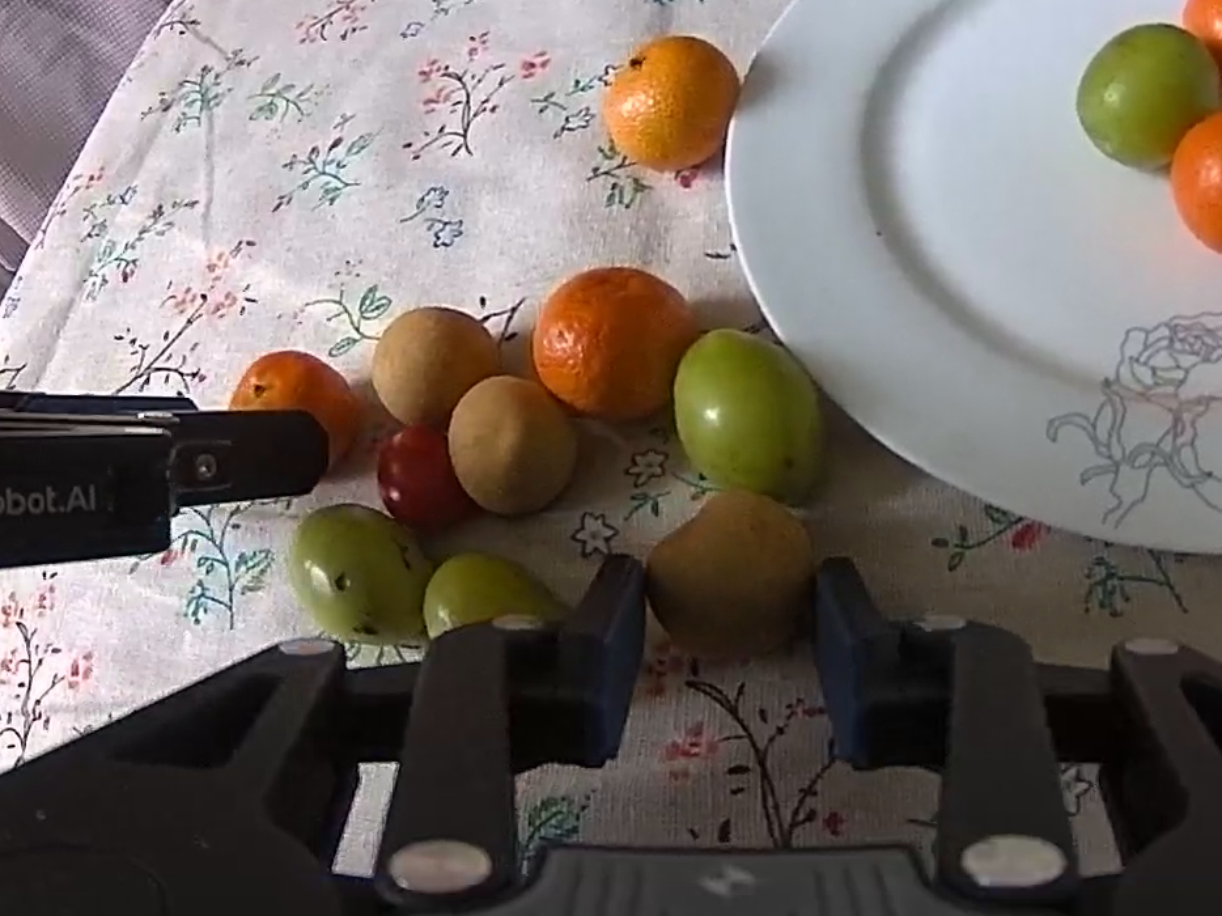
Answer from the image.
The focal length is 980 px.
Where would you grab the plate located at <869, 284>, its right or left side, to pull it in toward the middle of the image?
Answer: Left
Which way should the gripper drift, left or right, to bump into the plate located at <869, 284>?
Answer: Right
